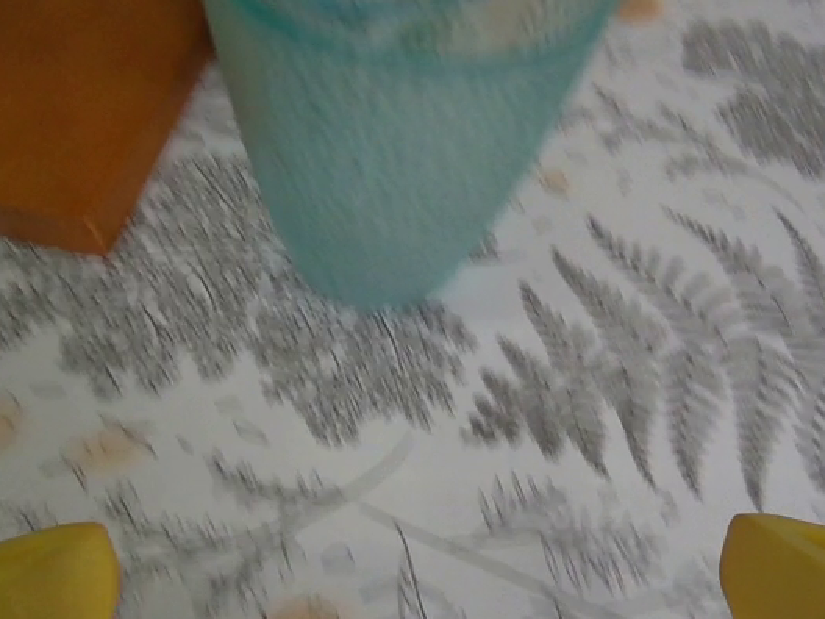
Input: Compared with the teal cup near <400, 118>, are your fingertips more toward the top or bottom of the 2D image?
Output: bottom
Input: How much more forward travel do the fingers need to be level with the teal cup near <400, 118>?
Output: 34 mm
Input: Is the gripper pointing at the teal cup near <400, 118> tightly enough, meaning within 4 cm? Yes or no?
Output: no
